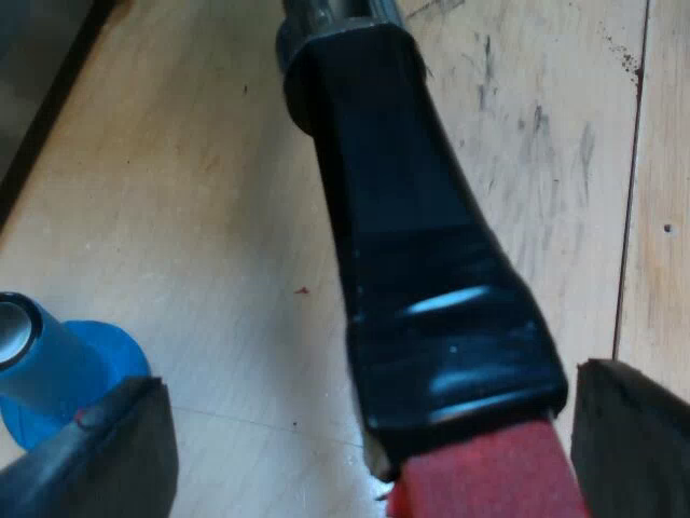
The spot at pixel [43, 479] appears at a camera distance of 8 centimetres.
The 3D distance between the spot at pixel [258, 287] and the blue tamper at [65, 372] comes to 8 centimetres.
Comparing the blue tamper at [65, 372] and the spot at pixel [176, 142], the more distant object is the spot at pixel [176, 142].
